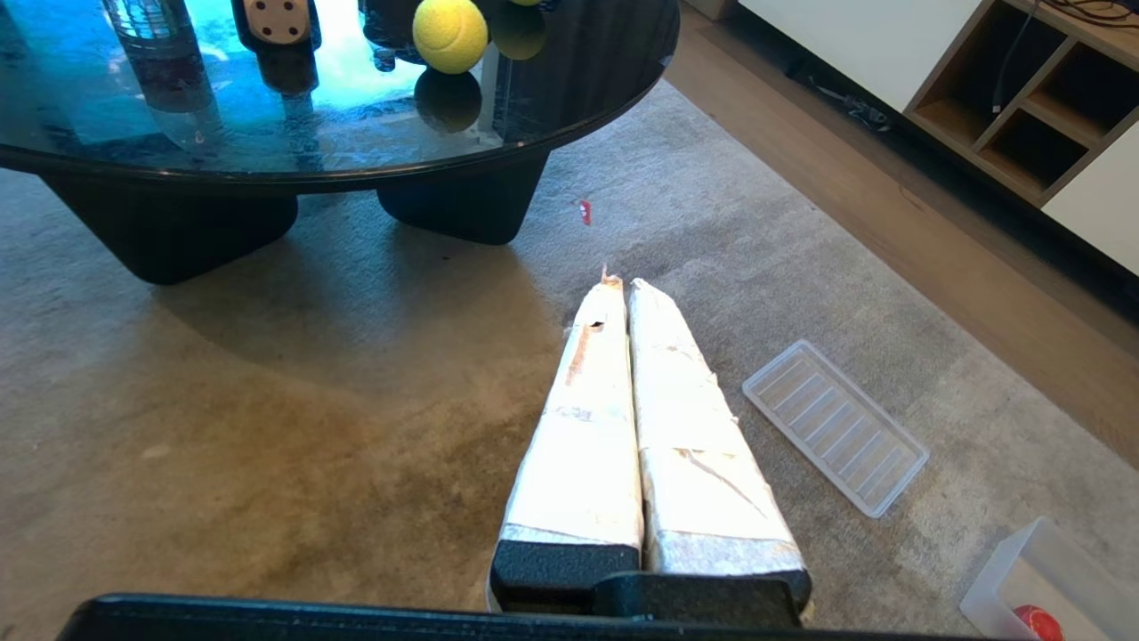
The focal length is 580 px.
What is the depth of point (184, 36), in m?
0.49
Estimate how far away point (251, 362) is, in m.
0.79
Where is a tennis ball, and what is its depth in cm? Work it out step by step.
Position in the image: (450, 33)
Edges: (413, 36), (488, 36)
Apparent size = 488 - 413 = 75 px
Real size: about 6.5 cm
Distance from the camera = focal length * real size / apparent size = 580 * 6.5 / 75 = 50.3 cm
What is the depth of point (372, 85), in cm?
50.2
